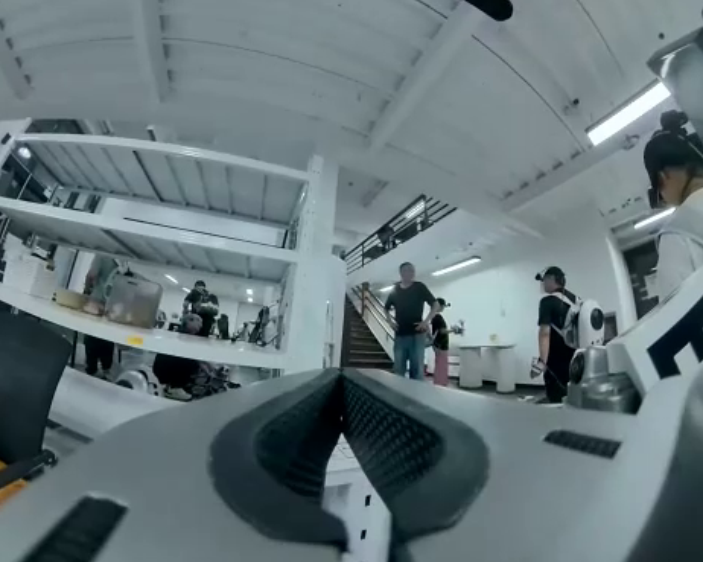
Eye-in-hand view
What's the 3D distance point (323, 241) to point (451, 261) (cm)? It's about 373.4 cm.
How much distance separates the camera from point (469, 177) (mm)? The depth is 2268 mm.
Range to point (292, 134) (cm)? It's about 163.3 cm away.
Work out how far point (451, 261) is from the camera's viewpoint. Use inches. 175.5 in.
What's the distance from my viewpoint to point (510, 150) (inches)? Looks like 71.2 in.
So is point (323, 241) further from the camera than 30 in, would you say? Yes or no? Yes.
